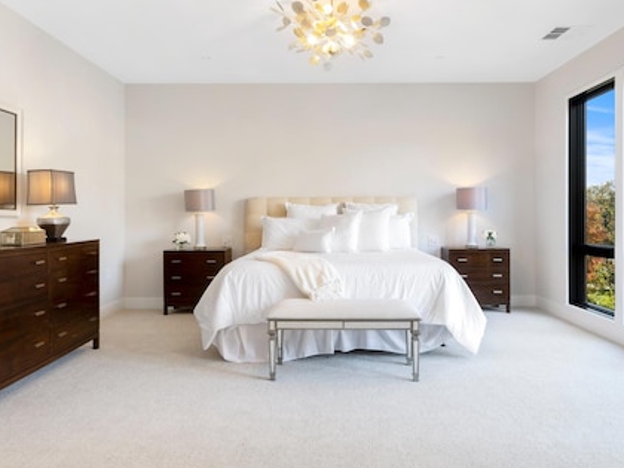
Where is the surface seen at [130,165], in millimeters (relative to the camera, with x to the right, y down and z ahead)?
(-2319, -881, 6180)

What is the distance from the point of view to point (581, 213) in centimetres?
512

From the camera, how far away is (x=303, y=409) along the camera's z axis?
290cm

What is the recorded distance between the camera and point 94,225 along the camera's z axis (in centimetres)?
537

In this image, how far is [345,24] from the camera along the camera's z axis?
11.3 ft

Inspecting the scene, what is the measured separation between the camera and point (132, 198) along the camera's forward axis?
6.18m

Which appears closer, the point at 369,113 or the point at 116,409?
the point at 116,409

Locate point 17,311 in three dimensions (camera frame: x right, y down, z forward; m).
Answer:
(-1.90, 0.50, 3.18)

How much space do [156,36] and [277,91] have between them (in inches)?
74.6

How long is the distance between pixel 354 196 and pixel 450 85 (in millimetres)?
1896

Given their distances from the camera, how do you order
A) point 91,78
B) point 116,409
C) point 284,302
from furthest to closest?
point 91,78, point 284,302, point 116,409

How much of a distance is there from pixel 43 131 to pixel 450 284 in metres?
3.84

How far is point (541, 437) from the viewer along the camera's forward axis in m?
2.45

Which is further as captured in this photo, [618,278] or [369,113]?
[369,113]

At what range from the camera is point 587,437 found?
244cm

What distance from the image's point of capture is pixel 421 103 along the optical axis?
6.02 m

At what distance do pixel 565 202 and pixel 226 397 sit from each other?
426cm

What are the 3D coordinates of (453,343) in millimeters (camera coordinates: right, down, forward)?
(1281, 985, 4258)

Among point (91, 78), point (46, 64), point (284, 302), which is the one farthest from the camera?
point (91, 78)

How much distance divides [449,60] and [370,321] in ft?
10.7

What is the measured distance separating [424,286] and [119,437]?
241 centimetres

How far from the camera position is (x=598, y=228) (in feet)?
15.8

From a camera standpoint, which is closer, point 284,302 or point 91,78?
point 284,302
